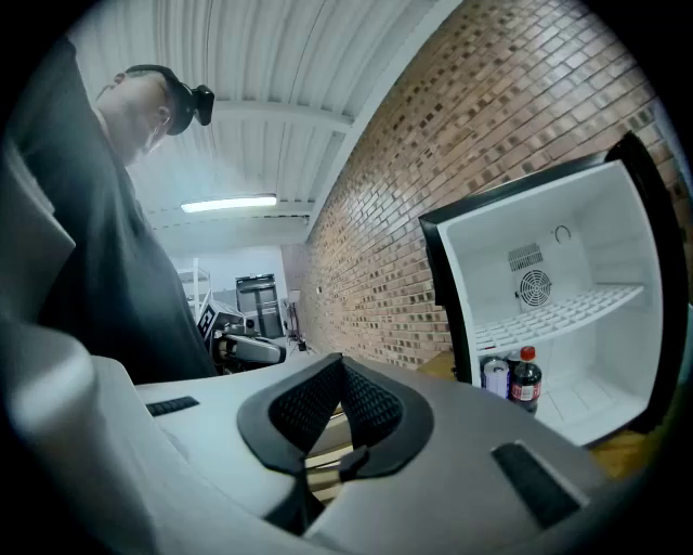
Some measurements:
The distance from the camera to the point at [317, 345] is 3.4 m.
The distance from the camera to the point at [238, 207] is 2.3 m.
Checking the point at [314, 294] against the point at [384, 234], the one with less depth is the point at [384, 234].
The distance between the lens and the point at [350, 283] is 1.8 m.
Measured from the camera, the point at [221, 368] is 0.2 m away.
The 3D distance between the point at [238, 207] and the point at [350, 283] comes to 2.2 m.
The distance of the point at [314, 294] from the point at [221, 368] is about 2.9 m.
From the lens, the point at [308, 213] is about 2.7 m away.
